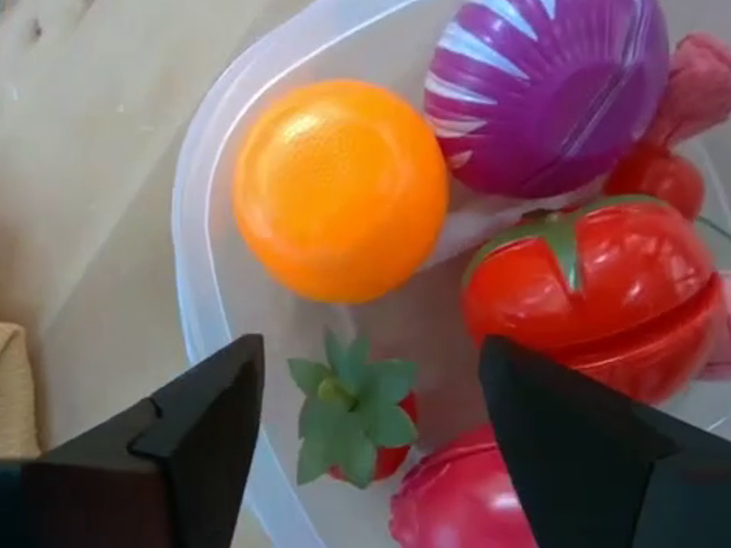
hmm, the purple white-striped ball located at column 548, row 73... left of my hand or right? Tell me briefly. Right, I think.
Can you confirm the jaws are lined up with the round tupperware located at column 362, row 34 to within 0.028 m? No
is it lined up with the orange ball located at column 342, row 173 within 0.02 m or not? No
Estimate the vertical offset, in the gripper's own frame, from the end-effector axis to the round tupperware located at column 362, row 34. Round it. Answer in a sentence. The up/down move of the end effector in its own frame that lines it up with the round tupperware located at column 362, row 34 is 0.07 m up.
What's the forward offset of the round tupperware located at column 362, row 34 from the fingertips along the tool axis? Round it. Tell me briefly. 0.06 m ahead.
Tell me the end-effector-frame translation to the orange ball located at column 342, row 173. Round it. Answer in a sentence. Measured from the fingertips in the gripper's own frame, the orange ball located at column 342, row 173 lies 0.01 m left, 0.04 m up and 0.01 m forward.
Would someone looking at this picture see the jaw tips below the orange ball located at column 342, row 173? Yes.
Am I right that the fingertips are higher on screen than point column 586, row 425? Yes.
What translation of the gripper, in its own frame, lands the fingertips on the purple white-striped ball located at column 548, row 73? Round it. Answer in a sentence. Shift 0.03 m right, 0.06 m up and 0.01 m forward.
